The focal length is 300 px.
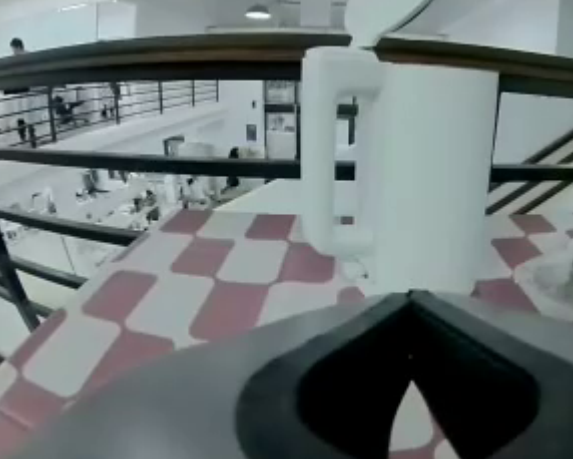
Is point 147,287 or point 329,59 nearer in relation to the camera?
point 329,59

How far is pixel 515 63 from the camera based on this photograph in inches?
13.51

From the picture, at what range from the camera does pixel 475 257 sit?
0.868ft

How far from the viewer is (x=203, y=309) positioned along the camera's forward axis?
330 mm

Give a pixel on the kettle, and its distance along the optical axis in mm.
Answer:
[427,165], 213 mm

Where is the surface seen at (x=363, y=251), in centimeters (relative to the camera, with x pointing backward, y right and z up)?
(-27.6, 6.8, -2.2)

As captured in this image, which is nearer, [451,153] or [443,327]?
[443,327]

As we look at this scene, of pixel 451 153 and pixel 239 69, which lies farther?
pixel 239 69

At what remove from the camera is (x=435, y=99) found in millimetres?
187

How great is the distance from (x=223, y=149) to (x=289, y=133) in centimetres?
162.2

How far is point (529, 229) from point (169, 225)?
1.824 ft

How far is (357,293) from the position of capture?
0.327 meters

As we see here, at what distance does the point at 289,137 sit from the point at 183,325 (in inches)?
285.13

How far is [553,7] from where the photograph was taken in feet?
5.443

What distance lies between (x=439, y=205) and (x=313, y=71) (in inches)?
5.82

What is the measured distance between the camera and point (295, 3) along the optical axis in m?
4.930

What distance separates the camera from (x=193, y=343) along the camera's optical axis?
290 millimetres

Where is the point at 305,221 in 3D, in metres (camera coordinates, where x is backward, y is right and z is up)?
(-0.254, 0.015, 0.006)
